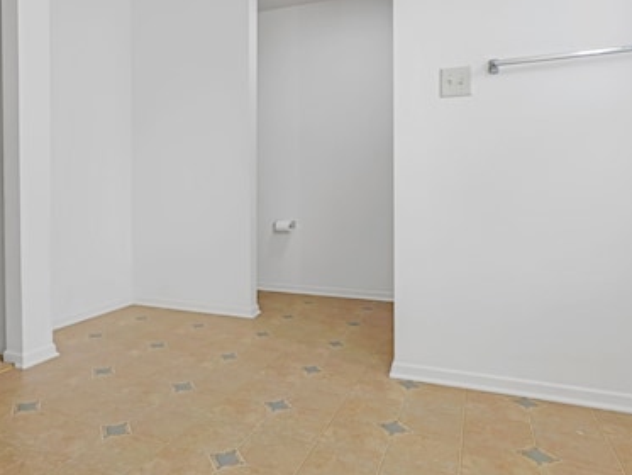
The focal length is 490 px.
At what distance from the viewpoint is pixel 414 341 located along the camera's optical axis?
2479 mm

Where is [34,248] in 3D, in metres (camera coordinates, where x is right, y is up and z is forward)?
(-1.47, -0.06, 2.38)

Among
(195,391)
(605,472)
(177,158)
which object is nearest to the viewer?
(605,472)

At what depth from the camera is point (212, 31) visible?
3.36 m

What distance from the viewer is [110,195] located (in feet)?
11.3

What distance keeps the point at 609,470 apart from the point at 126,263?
305 centimetres

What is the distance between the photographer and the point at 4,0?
7.22ft

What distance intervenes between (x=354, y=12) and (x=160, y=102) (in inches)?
68.9

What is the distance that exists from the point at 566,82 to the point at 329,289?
251 centimetres

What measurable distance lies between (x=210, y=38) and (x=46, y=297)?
82.1 inches

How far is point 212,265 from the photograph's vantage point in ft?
11.6

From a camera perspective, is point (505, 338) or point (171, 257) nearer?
point (505, 338)

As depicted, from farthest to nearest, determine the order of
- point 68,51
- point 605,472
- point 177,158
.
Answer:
point 177,158 > point 68,51 > point 605,472

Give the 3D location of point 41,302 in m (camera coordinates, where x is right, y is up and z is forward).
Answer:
(-1.46, -0.35, 2.44)

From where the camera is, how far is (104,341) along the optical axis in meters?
2.79

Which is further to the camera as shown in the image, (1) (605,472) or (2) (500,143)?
(2) (500,143)

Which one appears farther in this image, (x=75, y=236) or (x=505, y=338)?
(x=75, y=236)

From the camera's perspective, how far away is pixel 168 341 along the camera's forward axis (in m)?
2.85

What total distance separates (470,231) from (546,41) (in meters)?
0.86

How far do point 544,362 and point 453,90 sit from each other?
1.24 m

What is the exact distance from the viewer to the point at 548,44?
7.23 feet

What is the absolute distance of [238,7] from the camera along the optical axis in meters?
3.30

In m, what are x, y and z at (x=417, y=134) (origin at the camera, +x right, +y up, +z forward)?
(0.46, 0.49, 2.38)
